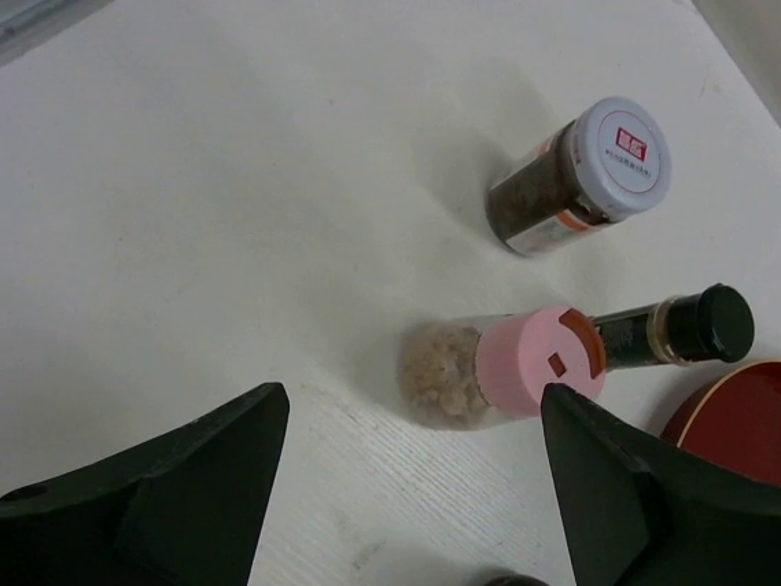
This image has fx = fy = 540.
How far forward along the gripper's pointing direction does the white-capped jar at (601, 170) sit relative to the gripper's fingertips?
around 0.148 m
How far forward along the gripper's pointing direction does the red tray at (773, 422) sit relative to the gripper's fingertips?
around 0.142 m
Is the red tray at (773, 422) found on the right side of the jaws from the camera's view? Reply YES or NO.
YES
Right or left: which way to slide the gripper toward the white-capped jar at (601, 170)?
right
